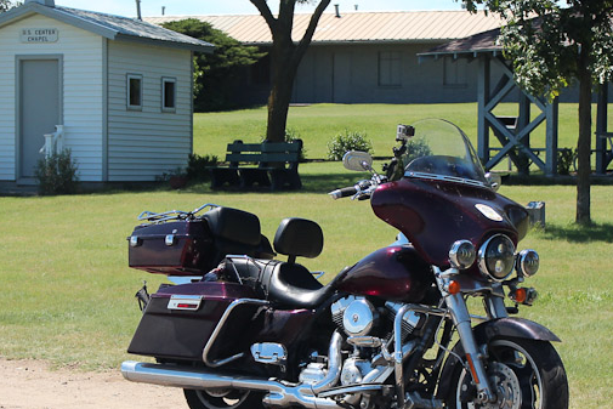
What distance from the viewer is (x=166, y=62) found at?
32.1 m

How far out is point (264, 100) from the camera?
6006 centimetres

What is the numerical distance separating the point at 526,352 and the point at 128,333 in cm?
516

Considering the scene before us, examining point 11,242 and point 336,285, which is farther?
point 11,242

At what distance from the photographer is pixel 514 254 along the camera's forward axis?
614 centimetres

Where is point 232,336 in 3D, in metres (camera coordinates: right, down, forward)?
(-0.42, 0.75, 7.02)

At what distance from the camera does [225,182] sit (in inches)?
1113

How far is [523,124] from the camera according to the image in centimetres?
2905

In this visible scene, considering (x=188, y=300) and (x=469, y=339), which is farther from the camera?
(x=188, y=300)

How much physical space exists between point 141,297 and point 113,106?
2236 cm

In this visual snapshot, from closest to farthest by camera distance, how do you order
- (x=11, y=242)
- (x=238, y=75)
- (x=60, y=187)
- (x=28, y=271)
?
(x=28, y=271) → (x=11, y=242) → (x=60, y=187) → (x=238, y=75)

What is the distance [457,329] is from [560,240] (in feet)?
34.6

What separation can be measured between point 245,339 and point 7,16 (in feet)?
79.8

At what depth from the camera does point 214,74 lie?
5817cm

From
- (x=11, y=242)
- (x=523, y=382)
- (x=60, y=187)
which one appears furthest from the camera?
(x=60, y=187)

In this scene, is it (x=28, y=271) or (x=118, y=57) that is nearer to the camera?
(x=28, y=271)

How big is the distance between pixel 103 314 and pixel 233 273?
174 inches

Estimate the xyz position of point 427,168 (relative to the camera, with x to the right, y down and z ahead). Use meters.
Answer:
(0.62, -0.19, 6.48)

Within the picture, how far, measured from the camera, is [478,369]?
238 inches

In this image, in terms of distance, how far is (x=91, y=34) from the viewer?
2936 cm

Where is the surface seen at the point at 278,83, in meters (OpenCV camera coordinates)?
(-0.75, -3.24, 33.38)

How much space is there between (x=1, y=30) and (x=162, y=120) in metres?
4.52

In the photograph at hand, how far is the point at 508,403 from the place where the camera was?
20.0 ft
